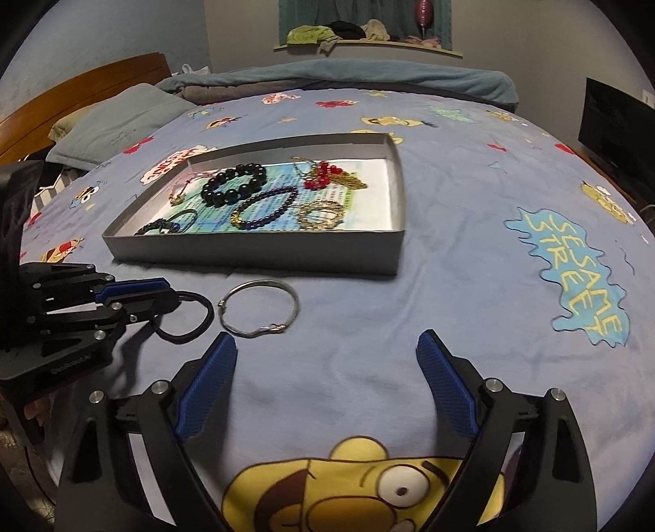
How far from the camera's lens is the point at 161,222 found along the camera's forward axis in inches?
9.29

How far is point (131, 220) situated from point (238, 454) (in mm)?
280

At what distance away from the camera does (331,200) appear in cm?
22.7

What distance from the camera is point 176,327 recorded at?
0.138m

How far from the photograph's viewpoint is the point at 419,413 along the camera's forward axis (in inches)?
3.61

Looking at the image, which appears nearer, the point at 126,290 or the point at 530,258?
the point at 126,290

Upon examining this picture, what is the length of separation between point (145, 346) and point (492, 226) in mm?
279

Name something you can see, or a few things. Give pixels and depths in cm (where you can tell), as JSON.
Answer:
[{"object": "bedspread", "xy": [470, 287], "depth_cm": 14.1}, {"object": "hair tie", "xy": [197, 322]}, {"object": "tray", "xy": [253, 254], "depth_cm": 16.2}, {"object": "bangle", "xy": [260, 307]}, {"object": "pillow", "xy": [118, 122]}]

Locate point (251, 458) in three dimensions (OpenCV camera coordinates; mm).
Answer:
(-33, 85, 85)

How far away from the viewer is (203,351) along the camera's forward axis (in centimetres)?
12.4

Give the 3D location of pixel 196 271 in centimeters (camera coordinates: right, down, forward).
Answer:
(-9.9, 0.3, 17.7)

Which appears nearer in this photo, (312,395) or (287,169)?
(312,395)

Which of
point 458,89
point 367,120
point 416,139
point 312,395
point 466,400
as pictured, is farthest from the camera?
point 458,89

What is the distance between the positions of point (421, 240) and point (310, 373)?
0.401 ft

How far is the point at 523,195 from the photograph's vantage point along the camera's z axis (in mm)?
215

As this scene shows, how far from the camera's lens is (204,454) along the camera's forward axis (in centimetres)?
8.5

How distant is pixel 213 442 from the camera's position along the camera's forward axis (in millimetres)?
90
